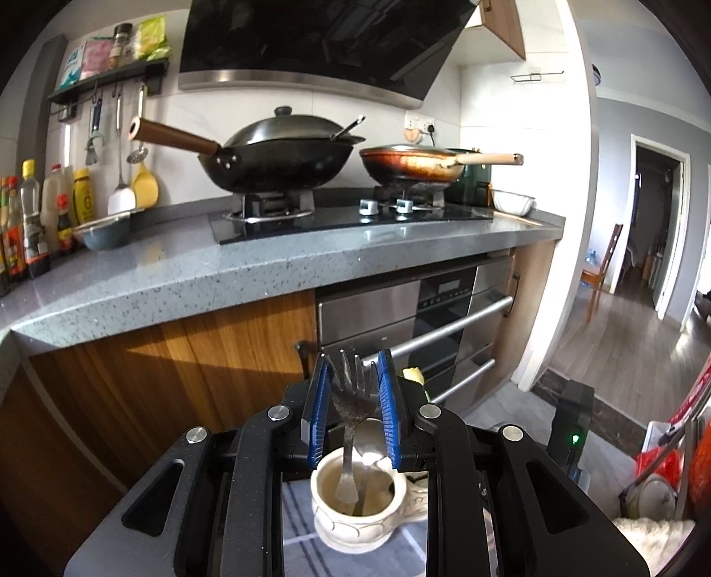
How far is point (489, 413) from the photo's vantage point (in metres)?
1.016

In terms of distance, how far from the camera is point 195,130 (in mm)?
601

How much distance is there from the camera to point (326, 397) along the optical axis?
0.097m

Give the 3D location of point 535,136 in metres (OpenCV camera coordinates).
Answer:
(0.746, -0.655, 0.815)

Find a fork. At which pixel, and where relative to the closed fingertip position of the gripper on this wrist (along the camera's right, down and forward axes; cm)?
(351, 400), offset (-0.2, 1.2, -1.7)

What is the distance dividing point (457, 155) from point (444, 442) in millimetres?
692

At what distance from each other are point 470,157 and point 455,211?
206mm

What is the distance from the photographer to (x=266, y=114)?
0.699 m

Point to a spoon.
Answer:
(369, 437)

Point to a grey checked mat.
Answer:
(307, 546)

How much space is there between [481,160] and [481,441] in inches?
24.83

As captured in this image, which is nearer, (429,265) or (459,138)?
(429,265)

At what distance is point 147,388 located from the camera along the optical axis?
278 millimetres

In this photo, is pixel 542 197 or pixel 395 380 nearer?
pixel 395 380

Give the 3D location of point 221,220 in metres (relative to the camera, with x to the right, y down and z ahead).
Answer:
(-0.298, -0.162, 0.544)

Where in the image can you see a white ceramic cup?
(356,506)

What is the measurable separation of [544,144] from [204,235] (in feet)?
3.983

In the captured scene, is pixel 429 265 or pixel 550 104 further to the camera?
pixel 550 104

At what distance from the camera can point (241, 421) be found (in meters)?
0.386

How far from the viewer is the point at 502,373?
3.374ft

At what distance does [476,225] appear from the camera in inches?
22.21
